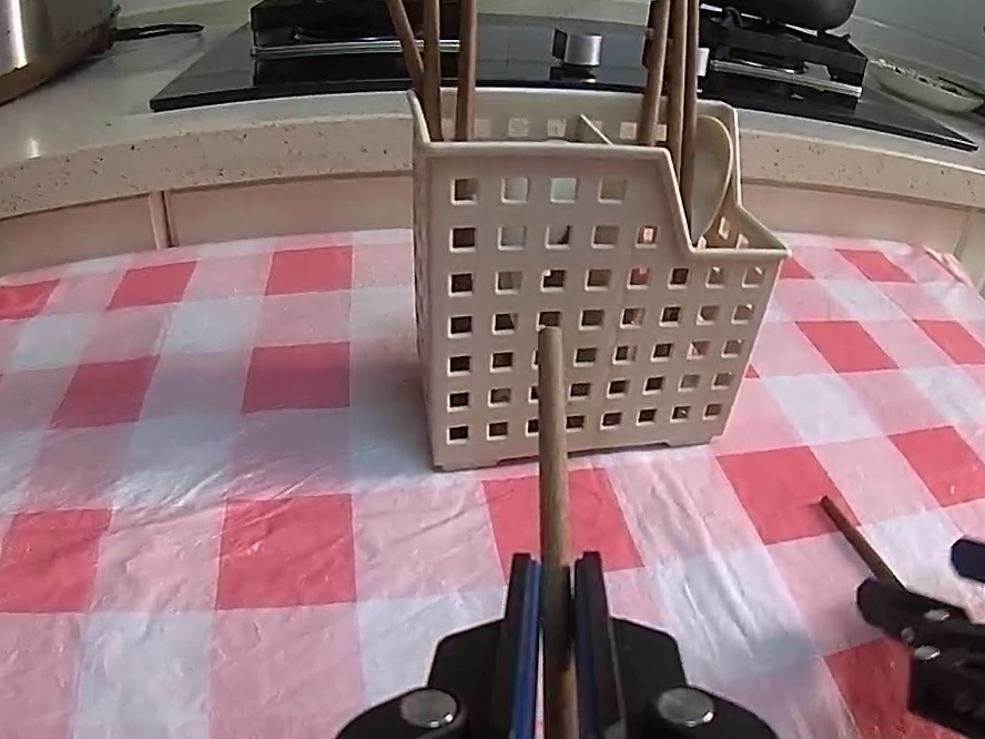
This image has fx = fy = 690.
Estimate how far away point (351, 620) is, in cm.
23.4
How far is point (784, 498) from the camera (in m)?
0.307
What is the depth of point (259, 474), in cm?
28.3
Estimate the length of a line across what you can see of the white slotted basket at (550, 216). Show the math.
True size ≈ 16.1 cm
Opposite edges: (580, 93), (618, 447)
Size in pixels = √((618 − 580)² + (447 − 93)²) = 356 px
